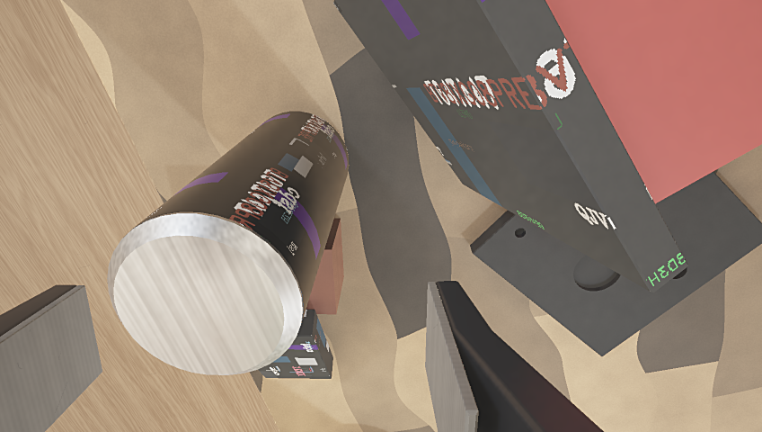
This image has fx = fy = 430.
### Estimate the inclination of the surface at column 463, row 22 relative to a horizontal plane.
75°

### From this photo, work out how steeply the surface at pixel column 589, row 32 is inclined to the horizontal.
0°

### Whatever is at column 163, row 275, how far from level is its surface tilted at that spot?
0°

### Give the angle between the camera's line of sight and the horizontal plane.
65°

